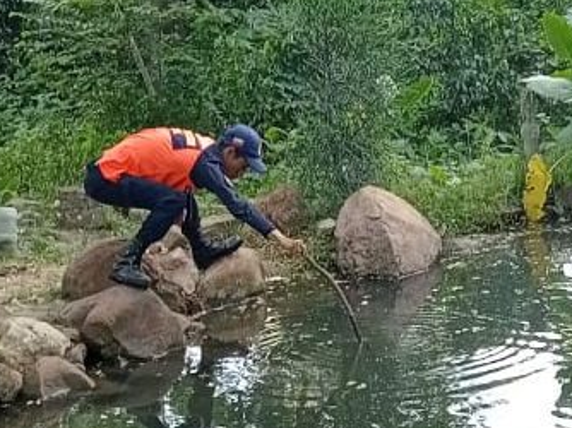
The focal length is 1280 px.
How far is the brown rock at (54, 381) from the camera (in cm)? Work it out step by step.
Opposite edges: (23, 381), (94, 381)
Real size ≈ 37.5 cm
Size in the image = 94 - 23 = 71 px
Distance = focal length · real size / size in the image = 1280 · 37.5 / 71 = 676.1 cm
